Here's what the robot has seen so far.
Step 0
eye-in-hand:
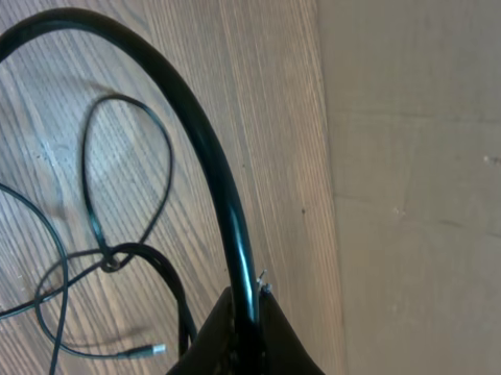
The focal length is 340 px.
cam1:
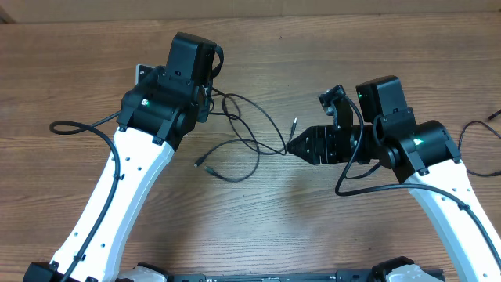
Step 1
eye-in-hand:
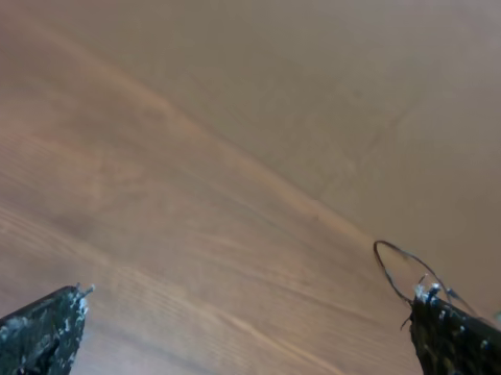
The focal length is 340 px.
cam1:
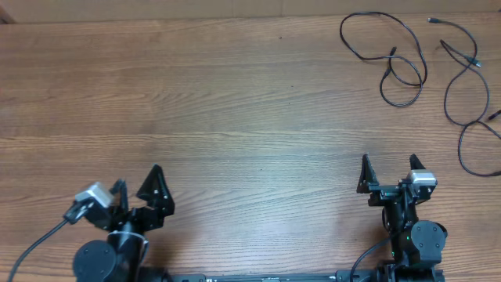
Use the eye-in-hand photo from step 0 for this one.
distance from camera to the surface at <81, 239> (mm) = 329
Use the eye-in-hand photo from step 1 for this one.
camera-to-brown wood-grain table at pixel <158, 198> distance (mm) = 478
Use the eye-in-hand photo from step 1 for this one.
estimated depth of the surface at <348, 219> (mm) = 785
